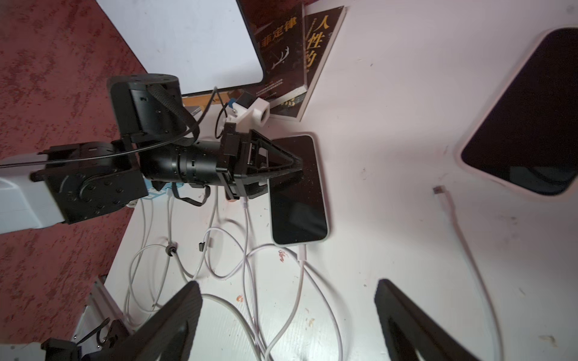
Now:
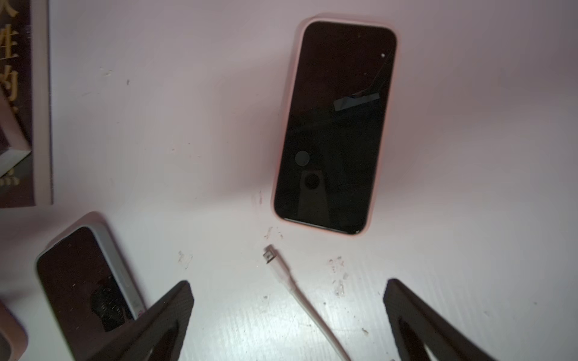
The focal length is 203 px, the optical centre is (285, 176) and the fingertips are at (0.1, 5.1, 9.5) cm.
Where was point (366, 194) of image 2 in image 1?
out of view
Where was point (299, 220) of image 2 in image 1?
[482, 171]
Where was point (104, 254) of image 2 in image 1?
[315, 152]
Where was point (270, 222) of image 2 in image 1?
[448, 169]
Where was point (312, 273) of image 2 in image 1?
[474, 222]
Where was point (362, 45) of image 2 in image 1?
out of view
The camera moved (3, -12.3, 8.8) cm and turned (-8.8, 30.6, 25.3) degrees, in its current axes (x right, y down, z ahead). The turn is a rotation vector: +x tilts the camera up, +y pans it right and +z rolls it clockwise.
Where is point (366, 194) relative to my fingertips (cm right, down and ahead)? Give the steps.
In image 1: out of view, so can't triangulate
Depth by eye: about 14.8 cm
Right of the camera = (x - centre x) * depth / focal length = (366 - 285) * 14.8 / 203 = 5.9 cm
Down from the camera = (y - centre y) * depth / focal length = (194 - 176) * 14.8 / 203 = 1.3 cm
From the fingertips = (right, down, depth) - fingertips = (5.9, 1.3, 14.8) - (0.1, 5.1, 9.5) = (5.8, -3.8, 5.3) cm
Would the fingertips close on that exact spot? no
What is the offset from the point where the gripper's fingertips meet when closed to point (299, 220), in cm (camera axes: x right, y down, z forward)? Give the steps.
In image 1: (482, 171)
Lens distortion: small
Corrected for the turn = (482, 171) rotated by (8.8, -30.6, -25.3) degrees = (319, 100)
Parallax in y = 100 - 220 = -120 px
Pixels from centre = 100 - 176 = -76 px
Depth = (focal length * move down - pixels from centre * move ahead) / parallax = (203 * (-12.3) - (-76) * 8.8) / (-120) = (-2496.9 - (-668.8)) / (-120) = -1828.1 / (-120) = 15.2 cm
Right of the camera: about 1.0 cm
Down from the camera: about 3.1 cm
From the fingertips = (right, down, depth) - fingertips = (1.0, 3.1, 15.2) - (0.1, 5.1, 9.5) = (0.9, -2.0, 5.7) cm
Would the fingertips close on that exact spot? no
